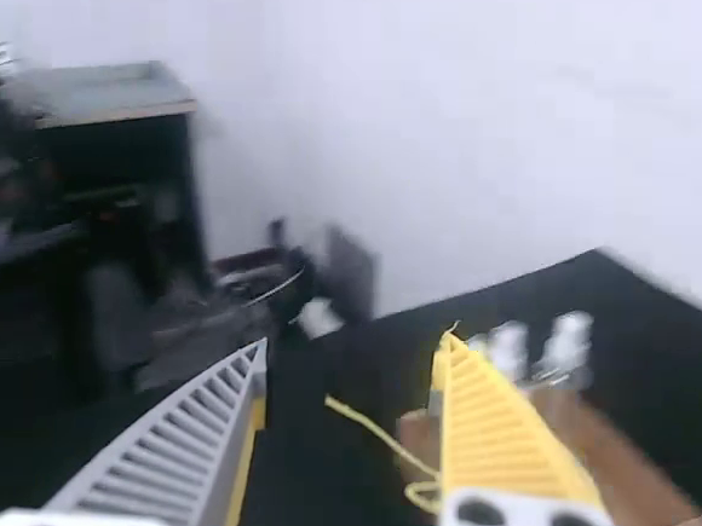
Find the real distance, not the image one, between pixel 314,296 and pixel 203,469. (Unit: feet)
4.8 ft
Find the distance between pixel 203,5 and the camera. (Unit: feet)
4.9 ft
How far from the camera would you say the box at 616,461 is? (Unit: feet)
1.6 ft
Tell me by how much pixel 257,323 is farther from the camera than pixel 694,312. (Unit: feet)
2.5 ft
